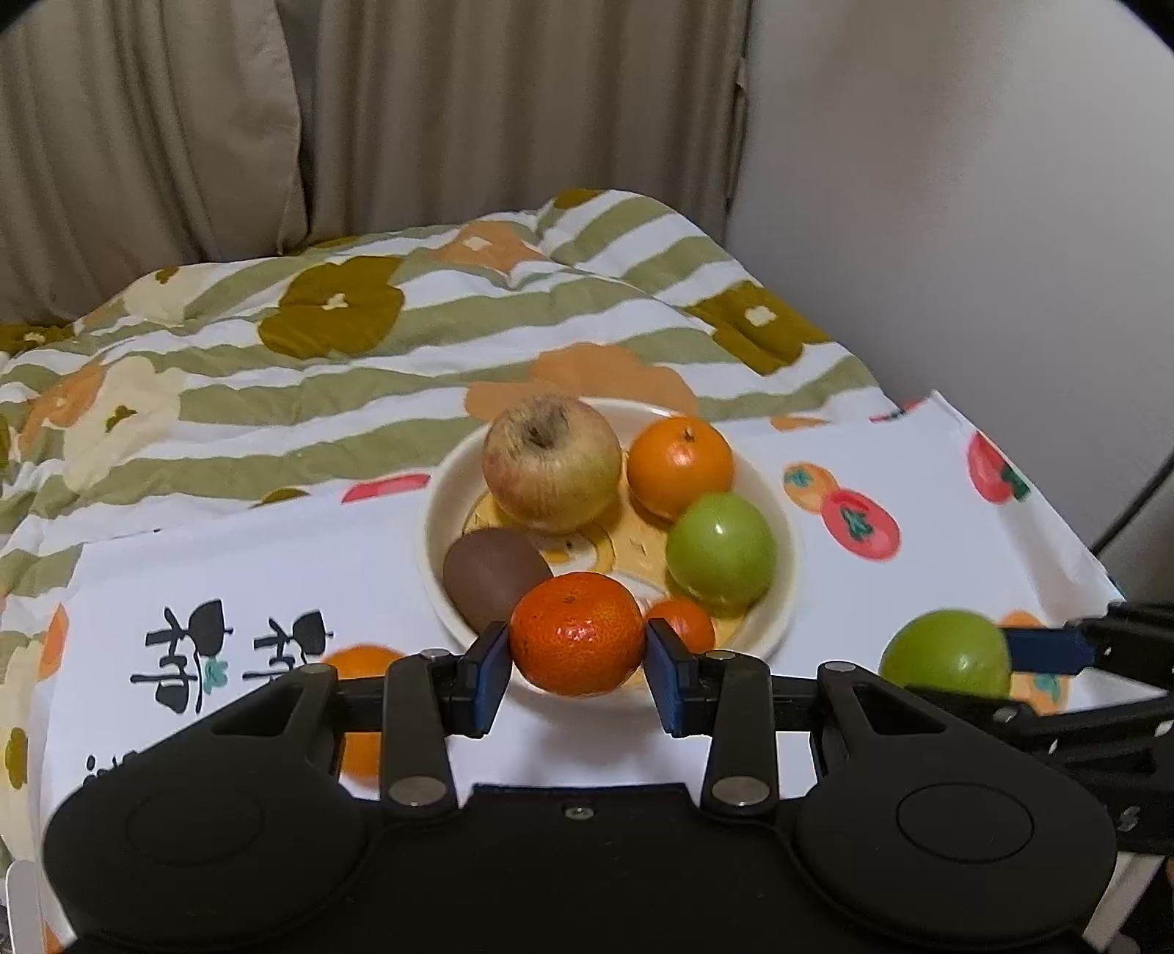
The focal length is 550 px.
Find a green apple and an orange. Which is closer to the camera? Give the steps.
Green apple: at (719, 551), depth: about 24.9 cm
Orange: at (577, 630), depth: about 14.0 cm
Comparison: 14.0 < 24.9
Answer: orange
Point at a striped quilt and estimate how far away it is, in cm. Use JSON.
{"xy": [213, 389], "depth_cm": 64.7}
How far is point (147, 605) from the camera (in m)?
0.251
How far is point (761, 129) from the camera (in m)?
1.023
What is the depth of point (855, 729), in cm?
7.4
